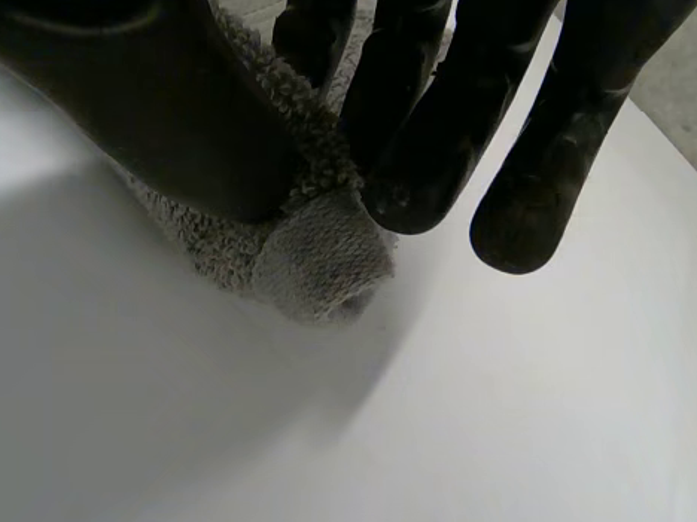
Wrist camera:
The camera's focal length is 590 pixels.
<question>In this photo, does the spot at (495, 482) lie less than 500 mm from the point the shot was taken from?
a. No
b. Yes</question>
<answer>b</answer>
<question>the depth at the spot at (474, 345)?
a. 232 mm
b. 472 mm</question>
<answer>a</answer>
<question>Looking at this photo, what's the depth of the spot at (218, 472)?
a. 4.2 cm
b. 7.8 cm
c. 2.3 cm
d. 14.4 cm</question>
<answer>d</answer>
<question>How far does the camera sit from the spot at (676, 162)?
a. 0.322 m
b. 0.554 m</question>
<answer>b</answer>
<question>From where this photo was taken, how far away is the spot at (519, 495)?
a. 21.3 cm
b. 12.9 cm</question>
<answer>a</answer>
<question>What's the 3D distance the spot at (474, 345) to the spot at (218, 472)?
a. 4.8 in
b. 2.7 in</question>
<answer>a</answer>
